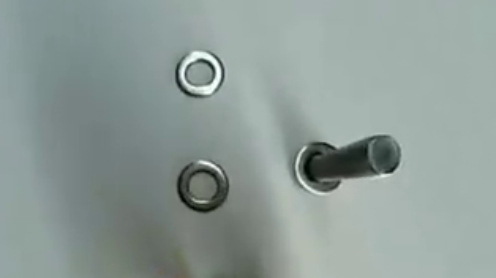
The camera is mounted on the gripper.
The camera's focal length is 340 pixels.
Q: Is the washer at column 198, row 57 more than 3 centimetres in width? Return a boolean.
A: False
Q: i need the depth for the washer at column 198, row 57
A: 13.1 centimetres.
